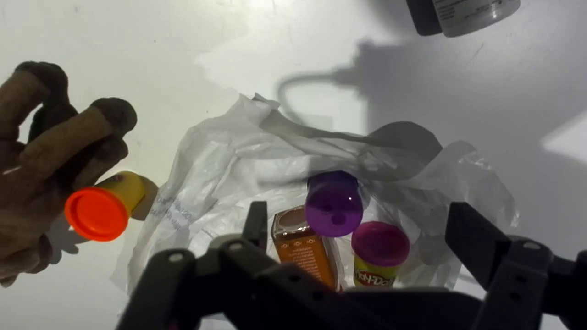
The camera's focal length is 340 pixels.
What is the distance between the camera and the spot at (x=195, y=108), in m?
0.296 meters
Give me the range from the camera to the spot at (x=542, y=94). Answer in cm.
26.6 centimeters
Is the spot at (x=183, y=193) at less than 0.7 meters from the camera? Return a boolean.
True
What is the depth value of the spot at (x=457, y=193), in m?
0.257 meters
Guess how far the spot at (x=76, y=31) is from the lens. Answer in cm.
27.8 centimeters
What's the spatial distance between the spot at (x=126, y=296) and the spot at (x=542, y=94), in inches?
18.5 inches
